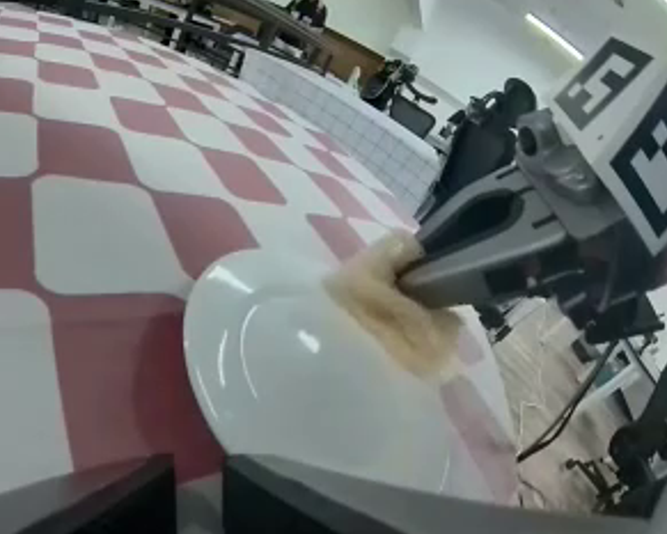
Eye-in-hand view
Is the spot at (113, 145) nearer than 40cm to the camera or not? Yes
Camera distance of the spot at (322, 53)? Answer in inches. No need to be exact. It's 95in away.
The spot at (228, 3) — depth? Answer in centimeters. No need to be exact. I'd say 132cm.
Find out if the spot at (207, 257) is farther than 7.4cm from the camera Yes
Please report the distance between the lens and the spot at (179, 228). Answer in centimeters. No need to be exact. 18cm from the camera.
